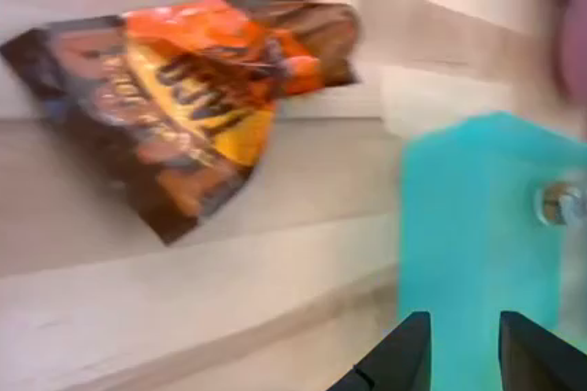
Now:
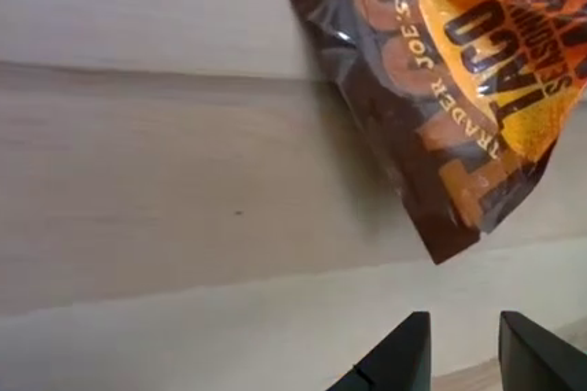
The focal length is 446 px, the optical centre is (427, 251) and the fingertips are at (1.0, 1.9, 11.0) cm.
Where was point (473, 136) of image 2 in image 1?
[184, 151]
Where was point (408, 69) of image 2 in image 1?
[118, 106]
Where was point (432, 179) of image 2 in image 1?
[150, 184]
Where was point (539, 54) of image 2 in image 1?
[235, 88]
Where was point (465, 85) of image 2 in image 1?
[177, 115]
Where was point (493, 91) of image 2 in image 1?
[201, 117]
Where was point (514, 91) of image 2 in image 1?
[220, 116]
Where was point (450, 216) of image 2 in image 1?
[171, 209]
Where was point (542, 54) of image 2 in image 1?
[236, 88]
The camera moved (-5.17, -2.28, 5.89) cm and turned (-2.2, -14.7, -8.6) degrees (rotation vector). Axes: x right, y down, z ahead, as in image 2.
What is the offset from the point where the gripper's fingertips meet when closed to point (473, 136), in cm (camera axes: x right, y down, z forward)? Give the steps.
Match in image 1: (184, 151)
Lens distortion: small
With the camera's turn undone = (184, 151) rotated by (2.2, 14.7, 8.6) degrees = (332, 119)
Shift in x = 332 - 473 = -141 px
Pixels from centre = 332 - 427 = -95 px
Depth = (focal length * move right - pixels from centre * move ahead) / shift = (446 * (-5.17) - (-95) * 5.89) / (-141) = (-2305.82 - (-559.55)) / (-141) = -1746.27 / (-141) = 12.4 cm
Right of the camera = (x - centre x) * depth / focal length = (473 - 427) * 12.4 / 446 = 1.3 cm
Down from the camera = (y - centre y) * depth / focal length = (136 - 251) * 12.4 / 446 = -3.2 cm
From the fingertips = (right, down, depth) - fingertips = (1.3, -3.2, 12.4) - (1.0, 1.9, 11.0) = (0.3, -5.1, 1.4) cm
Would the fingertips close on that exact spot? no
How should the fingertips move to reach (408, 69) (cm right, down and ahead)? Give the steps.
Match in image 1: (118, 106)
Lens distortion: small
With the camera's turn undone = (118, 106) rotated by (2.2, 14.7, 8.6) degrees = (284, 74)
Shift in x = 284 - 408 = -124 px
Pixels from centre = 284 - 427 = -143 px
Depth = (focal length * move right - pixels from centre * move ahead) / shift = (446 * (-5.17) - (-143) * 5.89) / (-124) = (-2305.82 - (-842.27)) / (-124) = -1463.55 / (-124) = 11.8 cm
Right of the camera = (x - centre x) * depth / focal length = (408 - 427) * 11.8 / 446 = -0.5 cm
Down from the camera = (y - centre y) * depth / focal length = (69 - 251) * 11.8 / 446 = -4.8 cm
From the fingertips = (right, down, depth) - fingertips = (-0.5, -4.8, 11.8) - (1.0, 1.9, 11.0) = (-1.5, -6.7, 0.8) cm
Would the fingertips close on that exact spot? no
